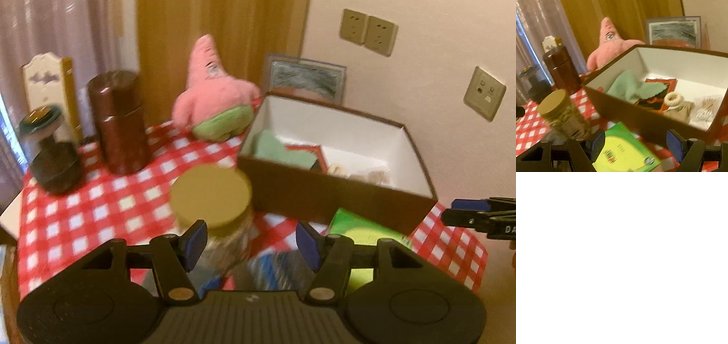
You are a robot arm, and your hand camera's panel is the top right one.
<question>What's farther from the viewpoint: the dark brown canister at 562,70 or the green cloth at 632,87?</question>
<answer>dark brown canister</answer>
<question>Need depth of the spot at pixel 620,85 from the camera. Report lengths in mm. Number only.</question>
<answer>476</answer>
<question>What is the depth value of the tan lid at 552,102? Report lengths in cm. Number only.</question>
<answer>36.8</answer>
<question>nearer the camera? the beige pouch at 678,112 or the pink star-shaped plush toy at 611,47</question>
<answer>beige pouch</answer>
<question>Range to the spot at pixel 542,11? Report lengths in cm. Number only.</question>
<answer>130.9</answer>
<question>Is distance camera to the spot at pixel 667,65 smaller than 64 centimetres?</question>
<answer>Yes.</answer>
